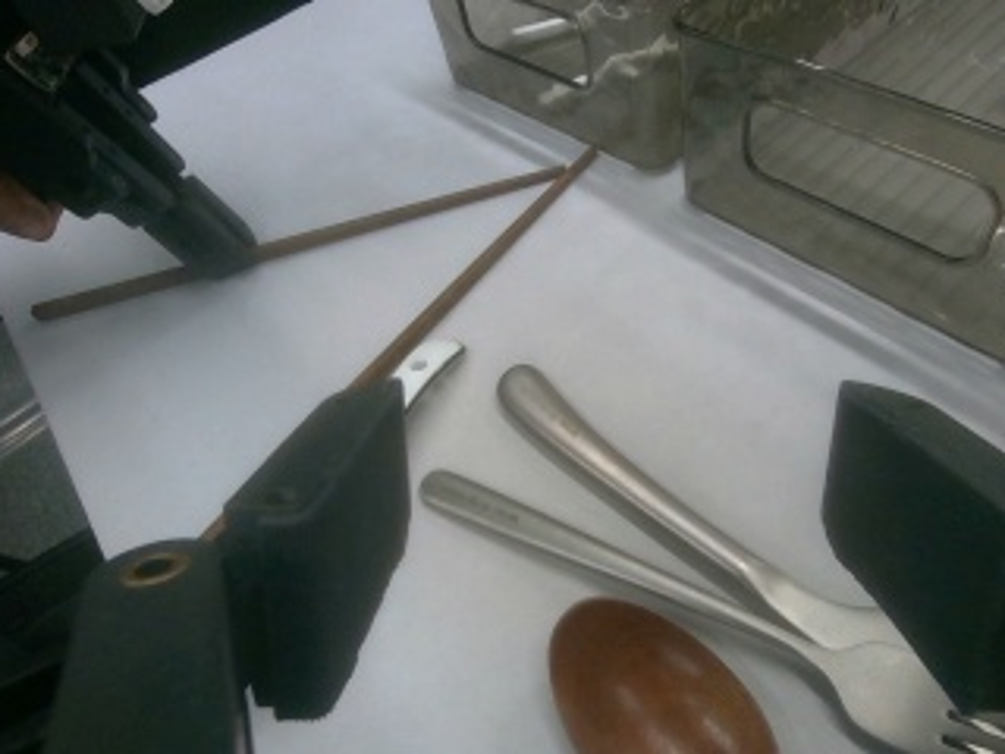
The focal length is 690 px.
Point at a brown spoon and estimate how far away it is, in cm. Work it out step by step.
Pixel: (651, 695)
Edge pixels: (551, 675), (733, 675)
Apparent size = 733 - 551 = 182 px
True size: about 4.4 cm
Distance = focal length * true size / apparent size = 690 * 4.4 / 182 = 16.7 cm
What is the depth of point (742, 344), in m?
0.24
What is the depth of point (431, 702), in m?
0.19
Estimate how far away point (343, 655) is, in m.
0.07
